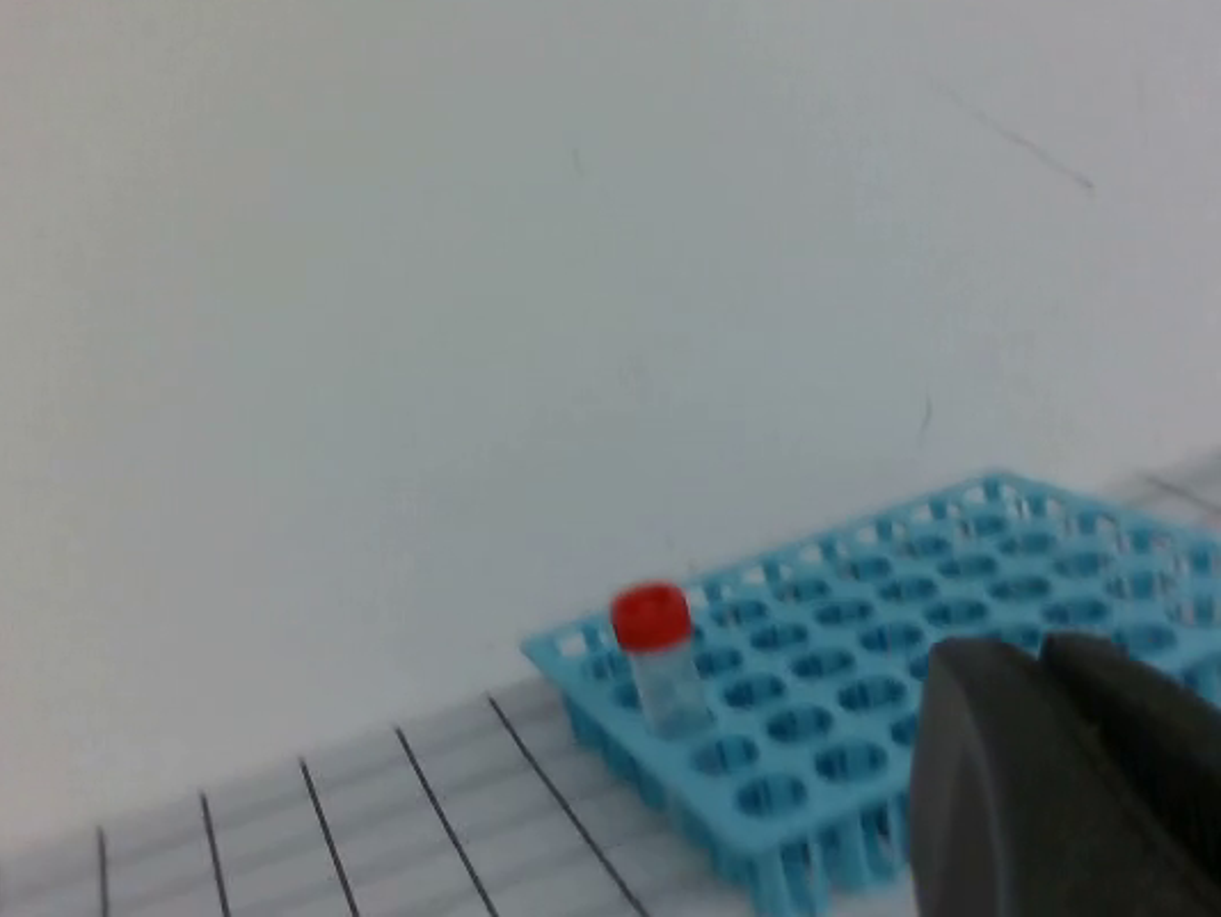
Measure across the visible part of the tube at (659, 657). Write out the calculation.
Real span ≈ 2.4 cm
Edges: (631, 663), (691, 651)
Apparent span = √((691 - 631)² + (663 - 651)²) = 61 px
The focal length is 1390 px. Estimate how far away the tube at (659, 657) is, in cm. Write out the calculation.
Distance from the camera = focal length · real span / apparent span = 1390 · 2.4 / 61 = 54.7 cm
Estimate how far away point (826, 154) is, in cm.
68.9
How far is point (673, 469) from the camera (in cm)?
70.6
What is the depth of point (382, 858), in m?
0.58
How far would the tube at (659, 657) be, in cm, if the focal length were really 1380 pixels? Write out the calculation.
Distance from the camera = focal length · real span / apparent span = 1380 · 2.4 / 61 = 54.3 cm
